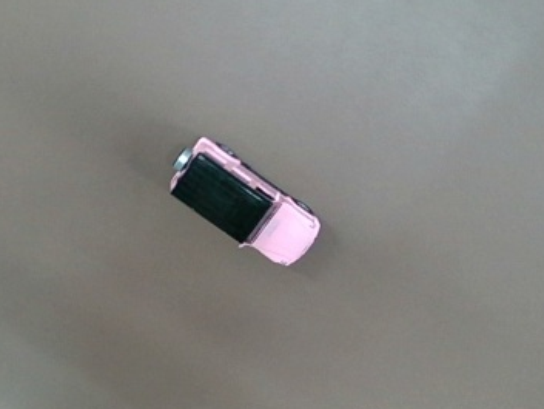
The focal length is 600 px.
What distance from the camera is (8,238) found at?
530 millimetres

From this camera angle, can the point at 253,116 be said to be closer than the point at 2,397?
Yes

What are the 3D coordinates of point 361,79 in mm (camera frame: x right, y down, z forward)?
(72, -102, 495)

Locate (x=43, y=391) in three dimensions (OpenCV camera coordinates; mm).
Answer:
(-224, 184, 569)

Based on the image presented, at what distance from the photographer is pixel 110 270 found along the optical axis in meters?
0.537

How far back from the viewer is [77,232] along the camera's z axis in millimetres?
528

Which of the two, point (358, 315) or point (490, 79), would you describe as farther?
point (358, 315)

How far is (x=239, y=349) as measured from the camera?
555 mm

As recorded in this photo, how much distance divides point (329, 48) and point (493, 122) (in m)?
0.148

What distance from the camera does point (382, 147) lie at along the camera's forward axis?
509 mm

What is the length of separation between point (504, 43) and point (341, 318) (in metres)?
0.267

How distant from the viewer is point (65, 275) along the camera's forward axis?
0.539 m

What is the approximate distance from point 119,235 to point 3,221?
0.355 feet

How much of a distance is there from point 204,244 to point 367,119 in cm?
17.7

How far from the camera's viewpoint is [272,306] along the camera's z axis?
21.45 inches

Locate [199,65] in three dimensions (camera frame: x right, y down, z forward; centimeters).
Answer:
(-6.1, -11.5, 49.4)

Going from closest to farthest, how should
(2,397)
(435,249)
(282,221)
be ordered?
(282,221)
(435,249)
(2,397)

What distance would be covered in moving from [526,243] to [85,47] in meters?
0.409

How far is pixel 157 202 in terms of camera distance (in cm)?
52.0

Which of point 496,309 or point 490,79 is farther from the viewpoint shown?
point 496,309

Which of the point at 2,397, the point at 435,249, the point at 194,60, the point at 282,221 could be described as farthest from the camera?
the point at 2,397

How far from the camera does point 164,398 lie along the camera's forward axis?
0.569 m

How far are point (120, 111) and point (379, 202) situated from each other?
0.235m
